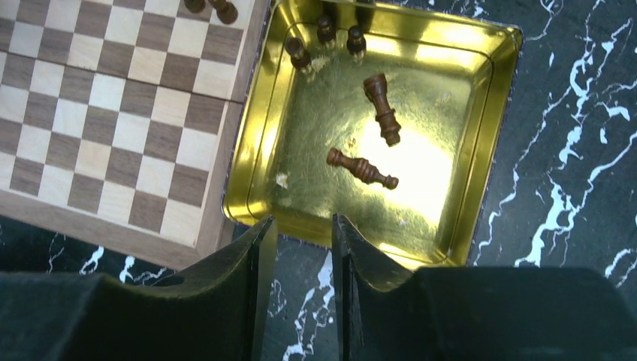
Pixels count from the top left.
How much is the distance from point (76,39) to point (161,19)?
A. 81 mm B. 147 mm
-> A.
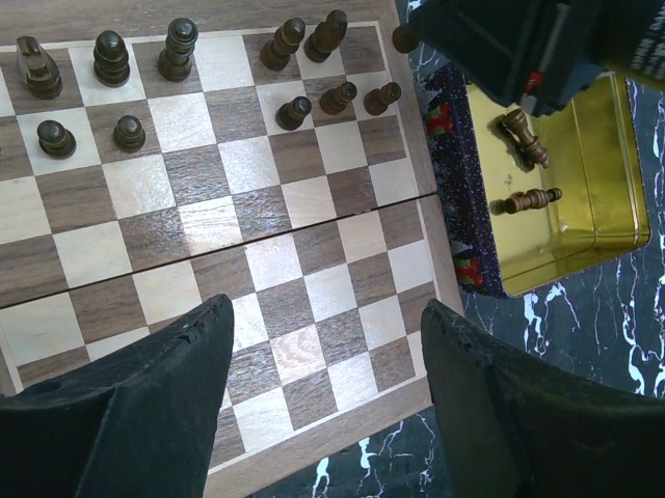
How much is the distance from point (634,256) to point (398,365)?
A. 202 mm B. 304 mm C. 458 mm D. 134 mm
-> B.
